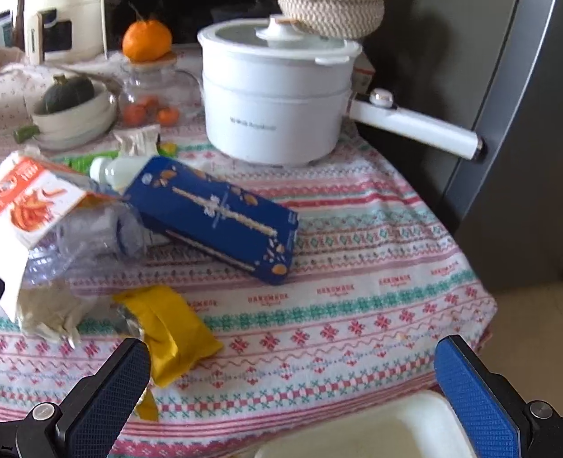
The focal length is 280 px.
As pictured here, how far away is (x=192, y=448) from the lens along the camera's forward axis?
205 mm

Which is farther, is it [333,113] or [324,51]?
[333,113]

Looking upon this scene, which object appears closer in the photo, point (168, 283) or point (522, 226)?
point (168, 283)

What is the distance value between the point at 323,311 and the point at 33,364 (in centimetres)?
29.3

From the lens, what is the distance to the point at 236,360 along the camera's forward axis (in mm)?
264

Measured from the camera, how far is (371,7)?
37.0 cm

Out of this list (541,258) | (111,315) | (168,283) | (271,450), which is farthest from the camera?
(541,258)

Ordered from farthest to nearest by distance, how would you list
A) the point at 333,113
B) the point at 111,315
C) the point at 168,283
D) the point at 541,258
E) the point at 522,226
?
the point at 541,258 → the point at 522,226 → the point at 333,113 → the point at 168,283 → the point at 111,315

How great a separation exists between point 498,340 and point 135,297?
0.753m

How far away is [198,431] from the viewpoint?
214mm

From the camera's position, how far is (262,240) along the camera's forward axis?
320 millimetres

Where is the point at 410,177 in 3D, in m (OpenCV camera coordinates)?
(0.262, -0.106, 0.620)

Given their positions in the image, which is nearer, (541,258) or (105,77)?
(105,77)

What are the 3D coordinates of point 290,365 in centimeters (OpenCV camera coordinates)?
(0.7, 11.8, 26.4)

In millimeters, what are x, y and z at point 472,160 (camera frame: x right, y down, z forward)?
(297, -108, 438)

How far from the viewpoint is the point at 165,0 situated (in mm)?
449

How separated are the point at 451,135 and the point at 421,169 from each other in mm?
186

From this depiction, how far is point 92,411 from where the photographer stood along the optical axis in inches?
2.52

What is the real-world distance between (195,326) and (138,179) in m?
0.155

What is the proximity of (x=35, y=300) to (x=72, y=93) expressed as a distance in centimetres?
40.3

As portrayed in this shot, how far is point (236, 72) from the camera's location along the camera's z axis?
36.4 centimetres

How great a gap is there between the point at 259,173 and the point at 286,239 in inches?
5.93

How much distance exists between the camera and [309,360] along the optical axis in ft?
0.877
